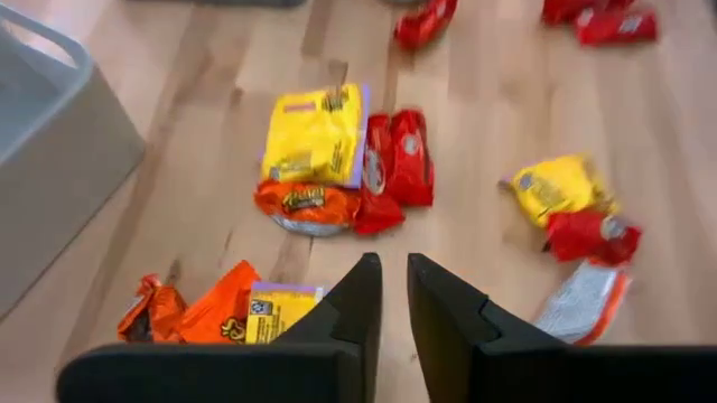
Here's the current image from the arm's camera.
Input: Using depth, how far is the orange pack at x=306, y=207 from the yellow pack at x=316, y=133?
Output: 5.3 cm
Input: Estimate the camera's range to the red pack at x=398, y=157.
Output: 25.4 cm
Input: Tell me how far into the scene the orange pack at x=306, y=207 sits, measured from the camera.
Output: 24.1 cm
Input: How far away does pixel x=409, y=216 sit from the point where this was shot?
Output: 26.1 cm
